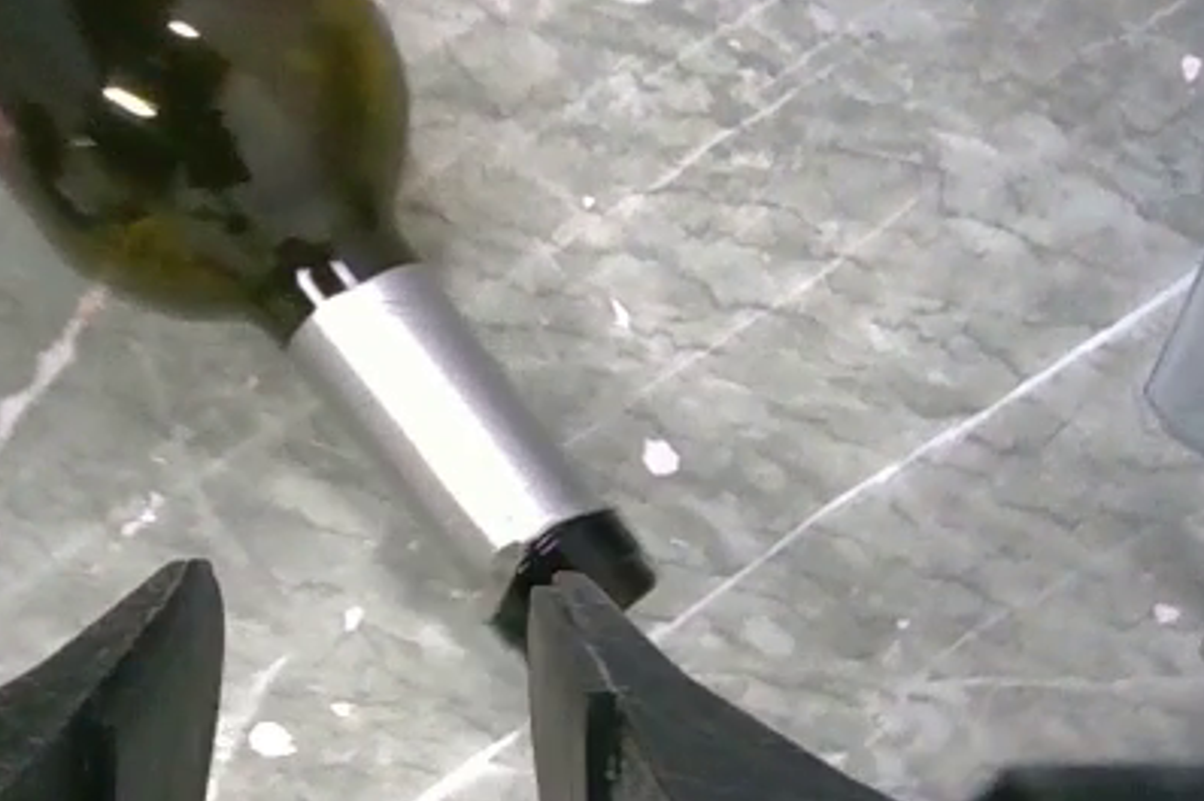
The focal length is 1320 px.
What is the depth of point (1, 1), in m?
0.20
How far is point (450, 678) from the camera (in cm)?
25.9
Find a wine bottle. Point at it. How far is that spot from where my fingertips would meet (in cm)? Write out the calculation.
Where the fingertips would meet: at (376, 602), depth: about 14.9 cm
Wine bottle: at (131, 10), depth: about 20.0 cm
Ahead = object depth - fingertip depth = 20.0 - 14.9 = 5.1 cm
Right of the fingertips: about -3.9 cm
Down from the fingertips: about -8.3 cm
Straight-line distance = sqrt(ahead^2 + right^2 + down^2) = sqrt(5.1^2 + (-3.9)^2 + (-8.3)^2) = 10.5 cm
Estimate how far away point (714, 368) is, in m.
0.26
